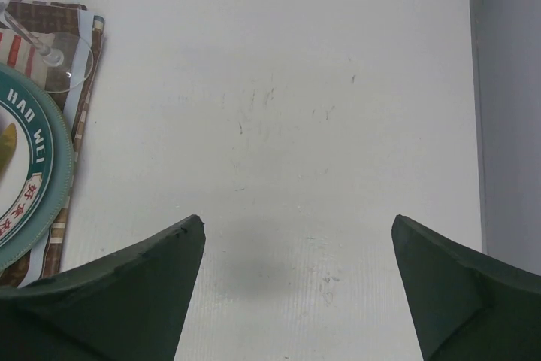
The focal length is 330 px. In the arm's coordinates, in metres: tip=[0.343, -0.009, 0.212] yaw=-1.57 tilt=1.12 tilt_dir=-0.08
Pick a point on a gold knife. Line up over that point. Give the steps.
Gold knife: pixel (1, 153)
Spot straight below the gripper: (270, 243)
Offset right in the picture ~ -0.248 m
Offset up in the picture ~ 0.078 m
Picture right, in the arm's axes = (cos(yaw), sin(yaw)) = (cos(-1.57), sin(-1.57)) = (0.001, -1.000)
Picture up, in the arm's axes = (-sin(yaw), cos(yaw)) = (1.000, 0.001)
Move = offset right * picture right + offset up * picture up = -0.248 * (0.001, -1.000) + 0.078 * (1.000, 0.001) = (0.078, 0.248) m
Target = tip + move = (0.343, -0.009) + (0.078, 0.248) = (0.421, 0.239) m
Distance to move = sqrt(0.078**2 + 0.248**2) = 0.260 m
Lined up already (within 0.02 m)? 0.260 >= 0.02, so no
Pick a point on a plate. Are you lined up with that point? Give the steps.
Plate: pixel (40, 167)
Spot straight below the gripper: (270, 243)
Offset right in the picture ~ -0.210 m
Offset up in the picture ~ 0.065 m
Picture right, in the arm's axes = (cos(yaw), sin(yaw)) = (cos(-1.57), sin(-1.57)) = (0.001, -1.000)
Picture up, in the arm's axes = (-sin(yaw), cos(yaw)) = (1.000, 0.001)
Move = offset right * picture right + offset up * picture up = -0.210 * (0.001, -1.000) + 0.065 * (1.000, 0.001) = (0.065, 0.210) m
Target = tip + move = (0.343, -0.009) + (0.065, 0.210) = (0.408, 0.201) m
Distance to move = sqrt(0.065**2 + 0.210**2) = 0.220 m
Lined up (within 0.02 m)? 0.220 >= 0.02, so no
